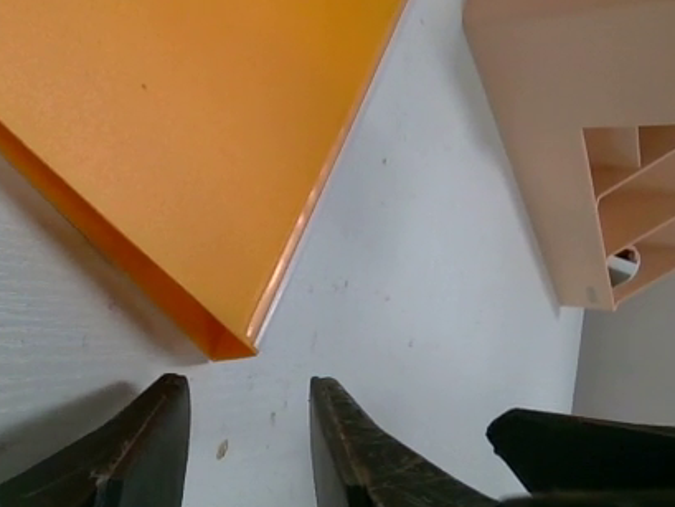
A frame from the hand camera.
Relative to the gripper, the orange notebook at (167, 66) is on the left.
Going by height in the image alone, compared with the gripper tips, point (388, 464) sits lower.
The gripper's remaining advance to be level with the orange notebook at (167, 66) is 41 mm.
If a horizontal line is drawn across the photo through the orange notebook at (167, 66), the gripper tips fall below it.
